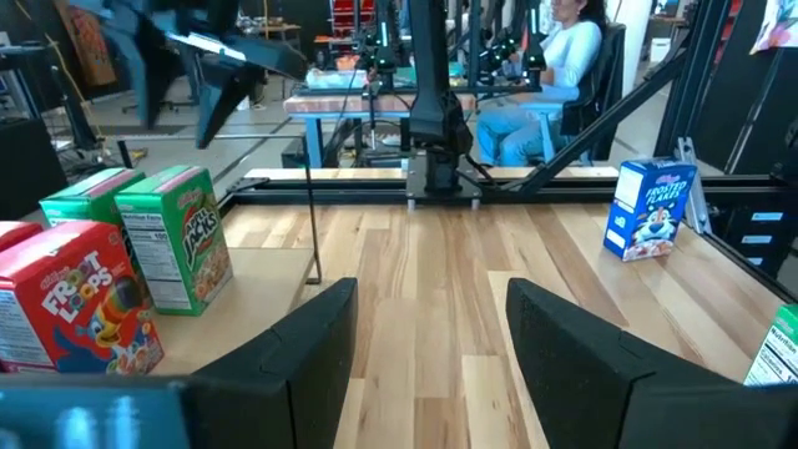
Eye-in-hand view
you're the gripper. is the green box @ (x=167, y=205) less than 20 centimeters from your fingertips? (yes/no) no
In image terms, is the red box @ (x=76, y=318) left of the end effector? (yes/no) yes
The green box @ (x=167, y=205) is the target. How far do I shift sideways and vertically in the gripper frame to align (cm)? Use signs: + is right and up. (-20.3, -4.0)
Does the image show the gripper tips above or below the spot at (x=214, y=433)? above
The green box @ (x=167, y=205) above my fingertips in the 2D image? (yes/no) yes
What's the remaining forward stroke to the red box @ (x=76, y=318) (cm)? 11.9
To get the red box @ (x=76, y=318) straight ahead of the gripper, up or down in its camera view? down
